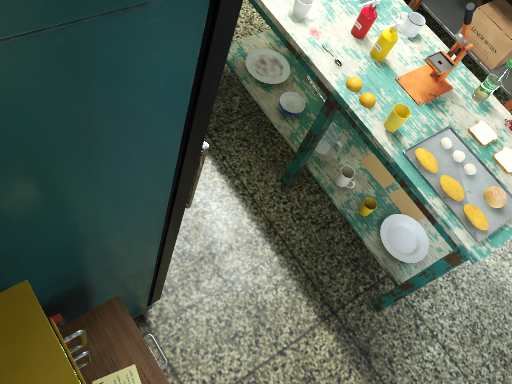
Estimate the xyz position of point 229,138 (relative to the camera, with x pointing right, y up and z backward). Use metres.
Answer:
(-0.153, 0.308, -2.815)

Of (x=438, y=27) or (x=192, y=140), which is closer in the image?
(x=192, y=140)

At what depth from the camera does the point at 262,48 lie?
2.880 metres

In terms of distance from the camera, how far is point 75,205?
1.003m

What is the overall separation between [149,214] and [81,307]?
1.745ft

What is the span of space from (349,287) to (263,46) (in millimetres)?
1487

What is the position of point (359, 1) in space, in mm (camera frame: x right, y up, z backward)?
(491, 904, -2319)

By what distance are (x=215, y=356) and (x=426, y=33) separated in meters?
1.806

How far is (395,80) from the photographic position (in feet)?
6.943

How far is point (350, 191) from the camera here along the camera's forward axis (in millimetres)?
2571

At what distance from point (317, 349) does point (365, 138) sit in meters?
1.044

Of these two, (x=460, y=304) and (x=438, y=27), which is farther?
(x=438, y=27)

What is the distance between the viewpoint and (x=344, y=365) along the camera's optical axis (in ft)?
7.692

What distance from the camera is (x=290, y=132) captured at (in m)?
2.661

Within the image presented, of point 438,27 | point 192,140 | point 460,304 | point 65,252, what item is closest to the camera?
point 192,140

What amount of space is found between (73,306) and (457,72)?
1.893 meters

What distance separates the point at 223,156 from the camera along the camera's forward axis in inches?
108.10

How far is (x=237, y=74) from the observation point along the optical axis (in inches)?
109.02

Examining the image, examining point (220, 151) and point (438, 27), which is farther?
point (438, 27)

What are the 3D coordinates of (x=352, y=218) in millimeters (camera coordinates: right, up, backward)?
(492, -135, -2492)

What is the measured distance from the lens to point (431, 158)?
1907 mm

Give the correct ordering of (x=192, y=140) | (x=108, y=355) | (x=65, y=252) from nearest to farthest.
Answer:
(x=192, y=140) → (x=65, y=252) → (x=108, y=355)

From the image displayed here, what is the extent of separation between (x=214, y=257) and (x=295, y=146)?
0.731 m
